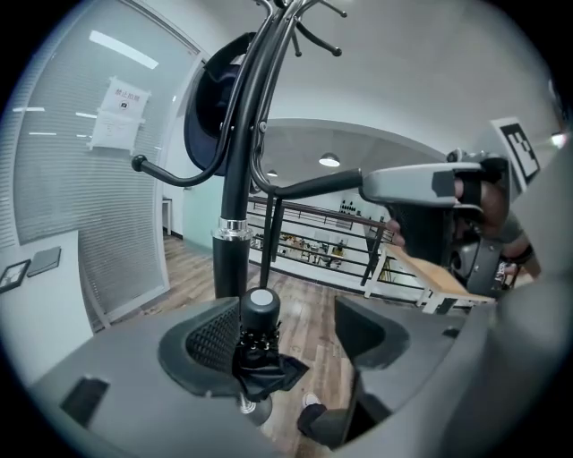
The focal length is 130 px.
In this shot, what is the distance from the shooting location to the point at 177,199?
6.675 feet

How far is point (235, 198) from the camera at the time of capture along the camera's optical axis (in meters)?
0.146

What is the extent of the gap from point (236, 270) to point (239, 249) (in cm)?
2.9

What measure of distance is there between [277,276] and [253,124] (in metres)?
1.965

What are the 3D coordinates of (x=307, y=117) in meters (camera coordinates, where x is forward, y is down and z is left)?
(1.530, -1.534, -0.275)

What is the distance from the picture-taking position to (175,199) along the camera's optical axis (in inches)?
80.71

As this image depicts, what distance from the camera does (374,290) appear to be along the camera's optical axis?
179.0cm

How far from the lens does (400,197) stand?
0.087 metres

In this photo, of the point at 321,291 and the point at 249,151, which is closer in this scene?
the point at 249,151

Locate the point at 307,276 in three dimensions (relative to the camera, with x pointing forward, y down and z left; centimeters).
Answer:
(192.5, 71.1, -29.7)

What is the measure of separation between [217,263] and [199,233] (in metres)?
2.254

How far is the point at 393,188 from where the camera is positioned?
0.090 m

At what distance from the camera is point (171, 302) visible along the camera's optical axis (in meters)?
0.945

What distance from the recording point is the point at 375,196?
102mm

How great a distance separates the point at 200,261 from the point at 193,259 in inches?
4.54

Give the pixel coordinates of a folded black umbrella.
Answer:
(260, 344)

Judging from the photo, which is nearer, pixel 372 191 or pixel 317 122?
pixel 372 191

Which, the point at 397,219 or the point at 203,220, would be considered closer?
the point at 397,219
